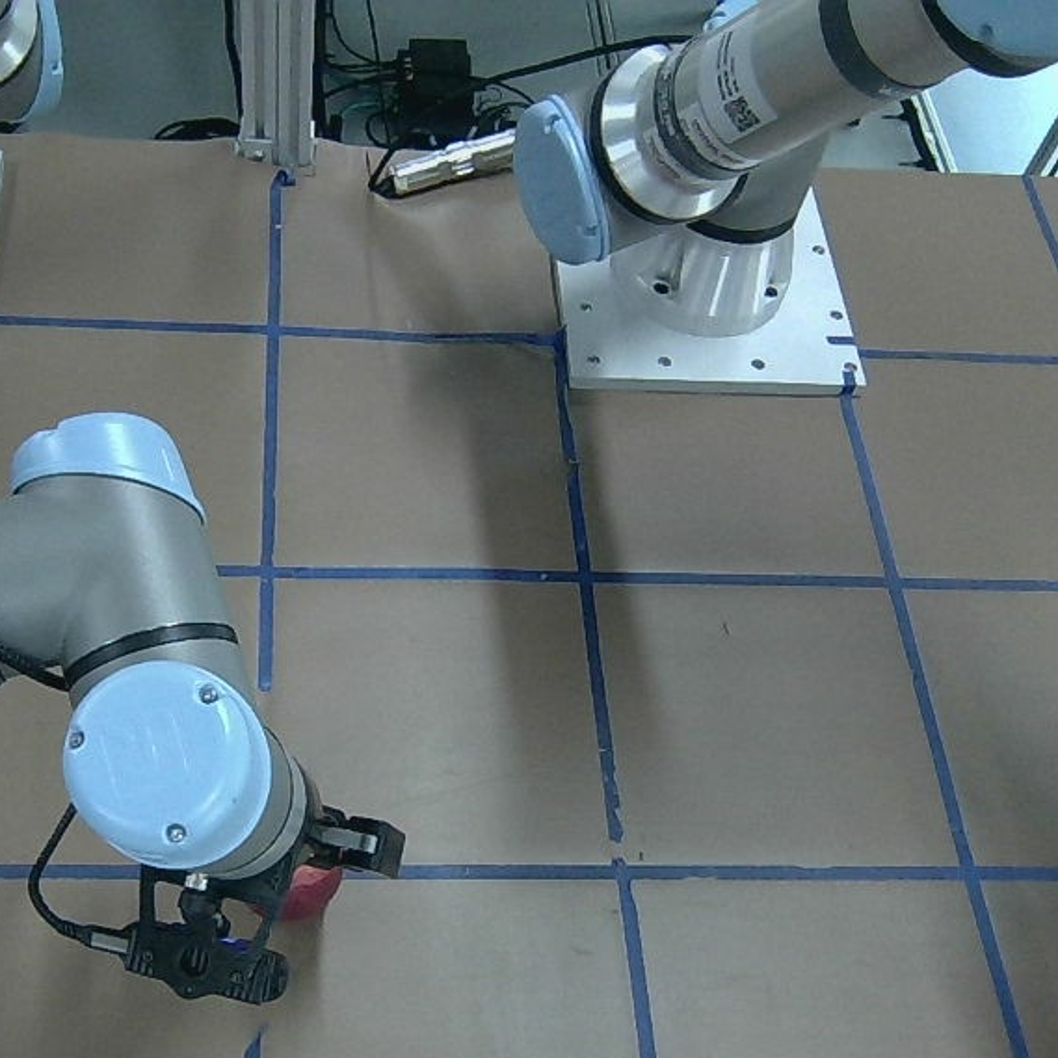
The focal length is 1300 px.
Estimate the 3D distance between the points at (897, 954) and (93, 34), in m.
2.152
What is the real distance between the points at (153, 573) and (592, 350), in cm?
65.8
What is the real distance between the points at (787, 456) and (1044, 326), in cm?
30.7
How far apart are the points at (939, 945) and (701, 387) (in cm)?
48.7
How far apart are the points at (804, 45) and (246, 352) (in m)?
0.512
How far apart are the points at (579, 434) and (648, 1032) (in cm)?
48.4
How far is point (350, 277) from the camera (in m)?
1.131
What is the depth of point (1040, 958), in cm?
84.9
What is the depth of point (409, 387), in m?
1.064
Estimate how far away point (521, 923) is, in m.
0.844
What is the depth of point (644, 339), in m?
1.089
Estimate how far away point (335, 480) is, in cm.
101.8
